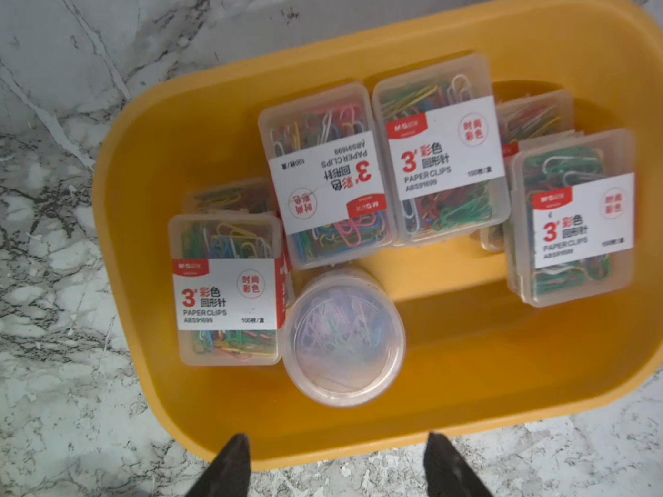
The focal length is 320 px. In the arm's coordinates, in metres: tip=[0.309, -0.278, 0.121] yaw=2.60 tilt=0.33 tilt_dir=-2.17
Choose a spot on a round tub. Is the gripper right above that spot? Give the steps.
Round tub: at (342, 336)
Where the gripper would land: (330, 365)
Offset right in the image ≈ 0.006 m
Offset up in the image ≈ 0.013 m
Image right, in the arm's axes = (cos(yaw), sin(yaw)) = (cos(2.60), sin(2.60)) = (-0.857, 0.516)
Image up, in the arm's axes = (-sin(yaw), cos(yaw)) = (-0.516, -0.857)
Move = offset right × image right + offset up × image up = 0.006 × (-0.857, 0.516) + 0.013 × (-0.516, -0.857) = (-0.012, -0.008) m
Target = tip + move = (0.309, -0.278) + (-0.012, -0.008) = (0.297, -0.286) m
Length of the move = √((-0.012)² + (-0.008)²) = 0.014 m
Lined up (within 0.02 m)? 0.014 < 0.02, so yes
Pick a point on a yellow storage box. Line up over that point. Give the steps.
Yellow storage box: at (637, 323)
Where the gripper would land: (330, 365)
Offset right in the image ≈ 0.140 m
Offset up in the image ≈ 0.019 m
Image right, in the arm's axes = (cos(yaw), sin(yaw)) = (cos(2.60), sin(2.60)) = (-0.857, 0.516)
Image up, in the arm's axes = (-sin(yaw), cos(yaw)) = (-0.516, -0.857)
Move = offset right × image right + offset up × image up = 0.140 × (-0.857, 0.516) + 0.019 × (-0.516, -0.857) = (-0.130, 0.056) m
Target = tip + move = (0.309, -0.278) + (-0.130, 0.056) = (0.179, -0.222) m
Length of the move = √((-0.130)² + 0.056²) = 0.142 m
Lined up already (within 0.02 m)? 0.142 ≥ 0.02, so no
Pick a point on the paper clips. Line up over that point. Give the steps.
Paper clips: at (440, 144)
Where the gripper would land: (330, 365)
Offset right in the image ≈ 0.047 m
Offset up in the image ≈ 0.092 m
Image right, in the arm's axes = (cos(yaw), sin(yaw)) = (cos(2.60), sin(2.60)) = (-0.857, 0.516)
Image up, in the arm's axes = (-sin(yaw), cos(yaw)) = (-0.516, -0.857)
Move = offset right × image right + offset up × image up = 0.047 × (-0.857, 0.516) + 0.092 × (-0.516, -0.857) = (-0.088, -0.055) m
Target = tip + move = (0.309, -0.278) + (-0.088, -0.055) = (0.221, -0.333) m
Length of the move = √((-0.088)² + (-0.055)²) = 0.104 m
Lined up already (within 0.02 m)? 0.104 ≥ 0.02, so no
